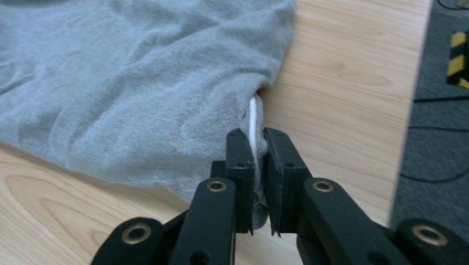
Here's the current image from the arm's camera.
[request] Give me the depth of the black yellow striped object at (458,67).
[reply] 99 centimetres
